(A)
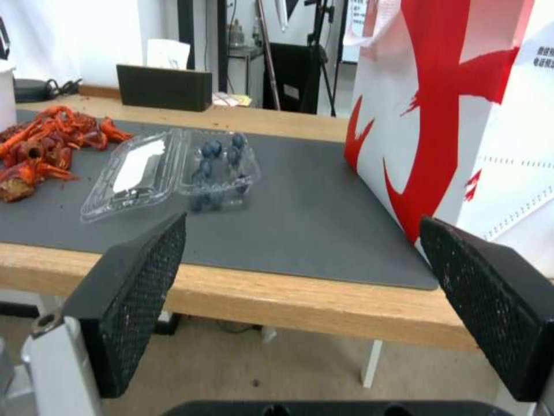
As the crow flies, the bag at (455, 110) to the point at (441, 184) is 51 mm.
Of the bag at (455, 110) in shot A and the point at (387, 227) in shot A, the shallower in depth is the bag at (455, 110) in shot A.
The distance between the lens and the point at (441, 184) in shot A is 260 mm.
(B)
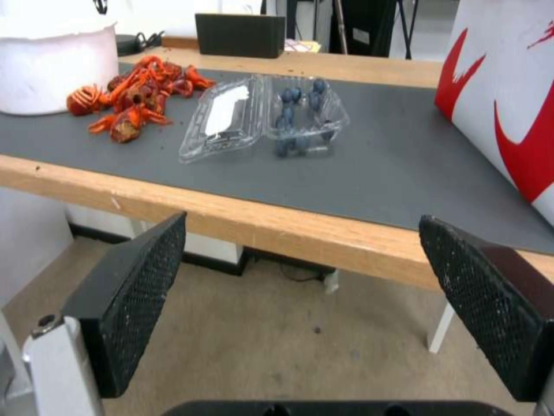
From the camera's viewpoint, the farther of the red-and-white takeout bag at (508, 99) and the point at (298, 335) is the point at (298, 335).
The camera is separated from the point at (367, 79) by 605 mm.
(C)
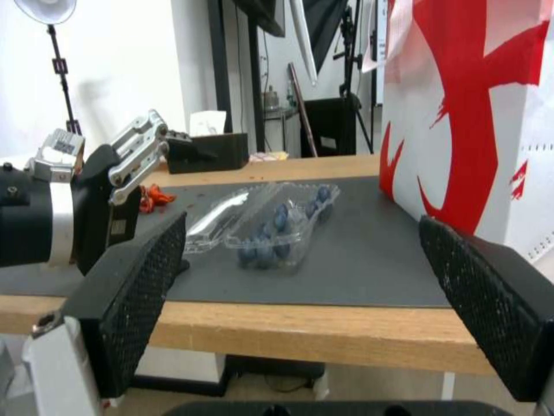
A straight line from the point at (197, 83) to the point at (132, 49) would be 210 mm long.
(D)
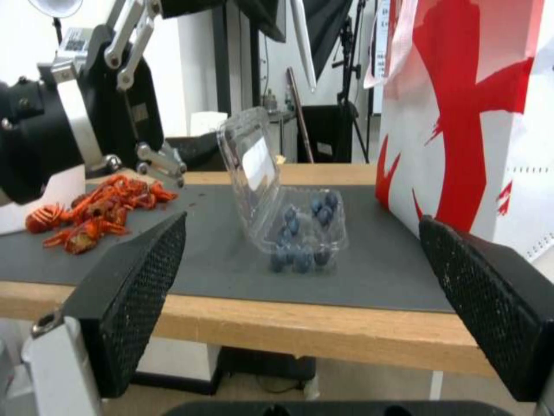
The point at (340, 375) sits 1229 mm from the camera.
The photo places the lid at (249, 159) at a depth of 336 mm.
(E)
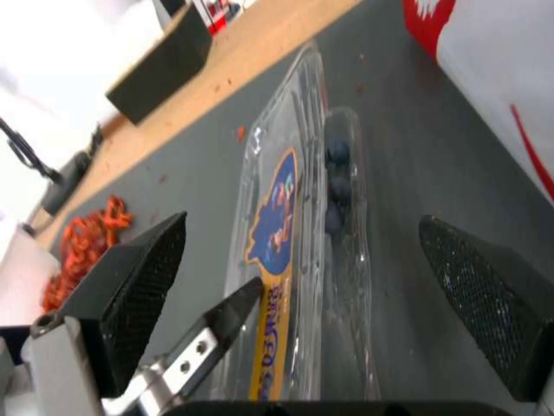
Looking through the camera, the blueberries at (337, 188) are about 230 mm away.
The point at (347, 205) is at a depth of 234 mm.
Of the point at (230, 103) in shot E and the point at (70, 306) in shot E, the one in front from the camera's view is the point at (70, 306) in shot E.
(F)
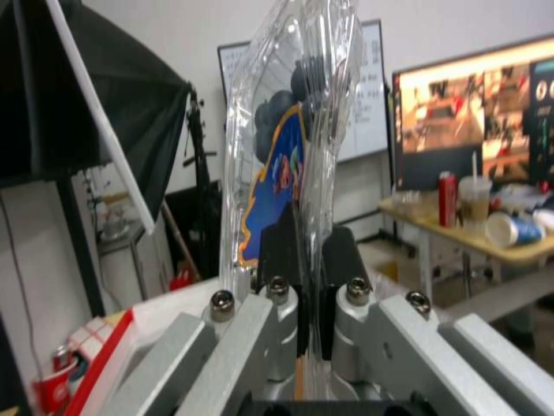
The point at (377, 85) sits 2699 mm from the camera.
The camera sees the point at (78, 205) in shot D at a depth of 466 mm.
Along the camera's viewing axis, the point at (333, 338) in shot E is 189 mm out.
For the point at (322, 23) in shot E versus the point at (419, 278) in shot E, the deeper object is the point at (322, 23) in shot E.
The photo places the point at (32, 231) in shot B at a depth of 1272 mm.
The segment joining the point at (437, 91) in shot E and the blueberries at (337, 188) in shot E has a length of 105 mm.
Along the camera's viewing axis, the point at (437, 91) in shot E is 233 mm out.
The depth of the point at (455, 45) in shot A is 239 mm.
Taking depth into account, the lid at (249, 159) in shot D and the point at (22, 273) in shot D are 298 mm apart.
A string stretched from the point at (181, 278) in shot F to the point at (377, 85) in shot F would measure 2280 mm.
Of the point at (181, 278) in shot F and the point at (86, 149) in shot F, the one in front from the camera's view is the point at (86, 149) in shot F.
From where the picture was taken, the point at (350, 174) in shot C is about 634 mm away.
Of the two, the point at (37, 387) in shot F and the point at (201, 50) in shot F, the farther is the point at (201, 50) in shot F.
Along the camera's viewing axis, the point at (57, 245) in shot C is 195 mm out.
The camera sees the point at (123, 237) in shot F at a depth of 1579 mm.
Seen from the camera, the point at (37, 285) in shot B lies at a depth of 1271 mm.
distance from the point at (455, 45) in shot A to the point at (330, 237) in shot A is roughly 178 mm
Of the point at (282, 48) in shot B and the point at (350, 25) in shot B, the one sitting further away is the point at (350, 25) in shot B.
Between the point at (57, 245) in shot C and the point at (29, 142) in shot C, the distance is 1131 mm.
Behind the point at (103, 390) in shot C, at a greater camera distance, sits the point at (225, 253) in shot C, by 276 mm.
